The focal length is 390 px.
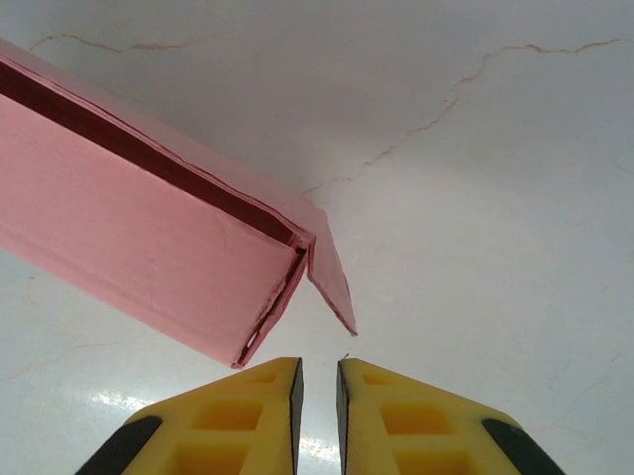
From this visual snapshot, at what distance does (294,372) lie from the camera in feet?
0.274

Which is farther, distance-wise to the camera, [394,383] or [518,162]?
[518,162]

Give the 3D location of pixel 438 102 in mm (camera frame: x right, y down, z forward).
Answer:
(66, -73, 208)

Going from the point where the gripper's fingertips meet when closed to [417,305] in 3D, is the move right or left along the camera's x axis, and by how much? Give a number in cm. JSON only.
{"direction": "right", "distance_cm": 5.5}

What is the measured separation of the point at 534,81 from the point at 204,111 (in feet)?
0.584

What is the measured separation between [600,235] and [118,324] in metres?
0.271

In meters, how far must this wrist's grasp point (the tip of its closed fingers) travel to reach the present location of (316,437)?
0.148

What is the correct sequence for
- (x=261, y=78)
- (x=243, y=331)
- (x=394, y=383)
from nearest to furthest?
(x=394, y=383) → (x=243, y=331) → (x=261, y=78)

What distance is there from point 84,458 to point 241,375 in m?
0.204

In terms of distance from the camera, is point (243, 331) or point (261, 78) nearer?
point (243, 331)

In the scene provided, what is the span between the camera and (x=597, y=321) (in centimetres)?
21.6

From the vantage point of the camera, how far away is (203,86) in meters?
0.206

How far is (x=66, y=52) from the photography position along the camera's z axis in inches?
8.05

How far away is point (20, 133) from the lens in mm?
104

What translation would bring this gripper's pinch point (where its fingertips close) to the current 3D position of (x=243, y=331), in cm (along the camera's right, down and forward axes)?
(-2.0, -0.9, 0.8)

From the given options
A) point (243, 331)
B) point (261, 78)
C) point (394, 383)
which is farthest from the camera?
point (261, 78)

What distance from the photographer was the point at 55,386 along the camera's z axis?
0.706ft

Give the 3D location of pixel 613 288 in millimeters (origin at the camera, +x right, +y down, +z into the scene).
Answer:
(167, 28, 215)

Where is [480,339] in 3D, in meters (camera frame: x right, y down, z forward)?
(0.093, 0.057, 0.216)

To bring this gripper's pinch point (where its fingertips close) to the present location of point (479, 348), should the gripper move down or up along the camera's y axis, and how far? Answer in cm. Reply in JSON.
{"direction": "down", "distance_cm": 2.9}

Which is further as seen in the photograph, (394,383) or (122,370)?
(122,370)

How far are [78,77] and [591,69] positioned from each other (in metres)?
0.275

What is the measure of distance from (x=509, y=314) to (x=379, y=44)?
16.4 cm

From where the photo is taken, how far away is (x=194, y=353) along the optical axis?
216 mm

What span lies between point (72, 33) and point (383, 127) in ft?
0.565

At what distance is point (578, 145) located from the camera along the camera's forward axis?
0.690 ft

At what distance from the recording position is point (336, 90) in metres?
0.207
